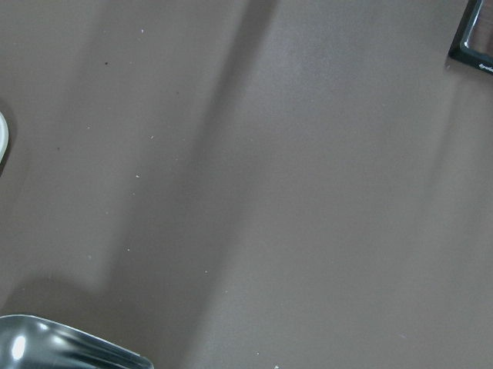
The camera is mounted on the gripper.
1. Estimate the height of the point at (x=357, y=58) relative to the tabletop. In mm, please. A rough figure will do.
0mm.
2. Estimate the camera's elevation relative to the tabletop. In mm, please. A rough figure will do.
310mm.
